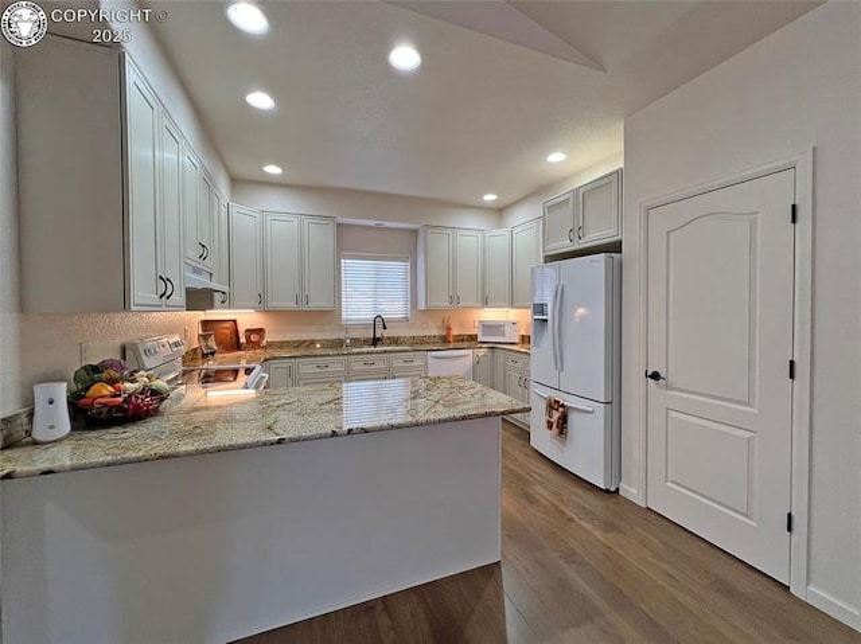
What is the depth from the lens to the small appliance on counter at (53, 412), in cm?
131.2
